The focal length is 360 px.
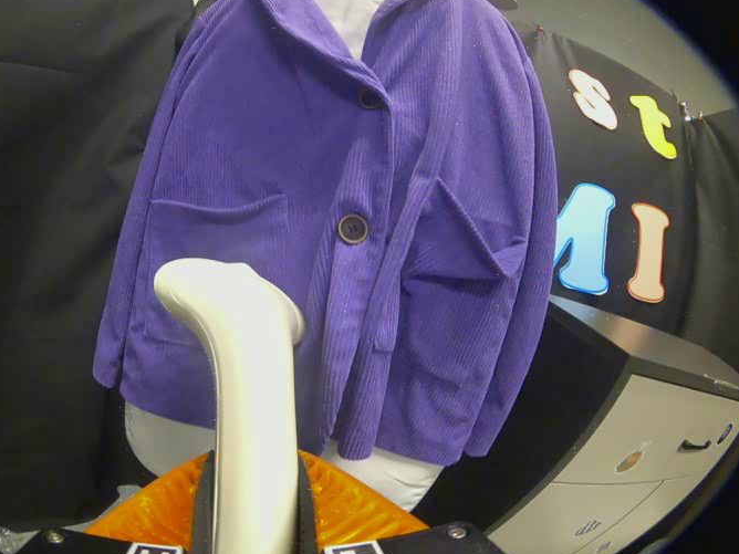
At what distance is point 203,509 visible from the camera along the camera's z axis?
78mm

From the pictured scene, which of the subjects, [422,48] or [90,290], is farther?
[90,290]

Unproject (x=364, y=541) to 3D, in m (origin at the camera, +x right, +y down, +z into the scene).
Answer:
(0.006, 0.078, 0.072)

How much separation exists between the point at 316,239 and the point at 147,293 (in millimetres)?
159

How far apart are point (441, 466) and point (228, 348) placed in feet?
0.83

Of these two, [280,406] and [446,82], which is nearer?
[280,406]

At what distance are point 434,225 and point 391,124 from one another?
0.294 ft

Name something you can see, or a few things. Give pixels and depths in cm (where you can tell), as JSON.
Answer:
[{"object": "grey drawer cabinet", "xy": [641, 440]}, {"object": "garment steamer", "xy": [248, 418], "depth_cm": 10.7}, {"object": "purple corduroy jacket", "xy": [330, 208], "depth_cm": 25.9}, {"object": "white garment", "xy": [346, 9]}]

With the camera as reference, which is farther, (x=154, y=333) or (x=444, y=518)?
(x=444, y=518)

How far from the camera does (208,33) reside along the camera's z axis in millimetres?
270

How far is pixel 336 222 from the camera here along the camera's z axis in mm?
249

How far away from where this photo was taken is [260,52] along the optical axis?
25.3 cm

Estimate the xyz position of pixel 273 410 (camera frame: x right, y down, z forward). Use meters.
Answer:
(-0.030, 0.052, 0.113)

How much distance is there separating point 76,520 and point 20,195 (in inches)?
43.47

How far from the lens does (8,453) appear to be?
426 mm

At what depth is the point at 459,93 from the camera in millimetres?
257

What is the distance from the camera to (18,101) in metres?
0.36

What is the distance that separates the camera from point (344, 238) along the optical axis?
247 millimetres
